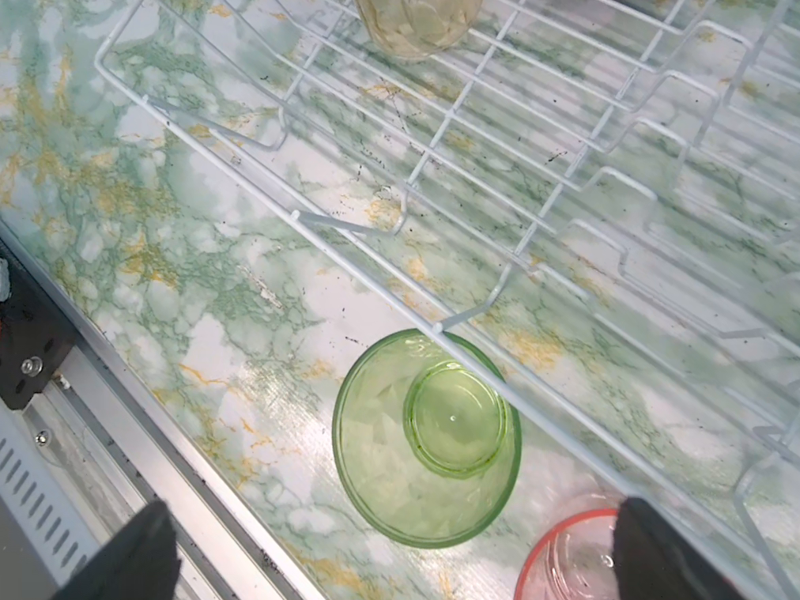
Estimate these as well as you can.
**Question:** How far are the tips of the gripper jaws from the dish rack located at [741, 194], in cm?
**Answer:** About 28.7 cm

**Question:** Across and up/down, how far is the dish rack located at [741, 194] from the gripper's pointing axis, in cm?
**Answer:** Right 19.6 cm, down 3.1 cm

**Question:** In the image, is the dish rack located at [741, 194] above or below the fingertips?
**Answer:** Above

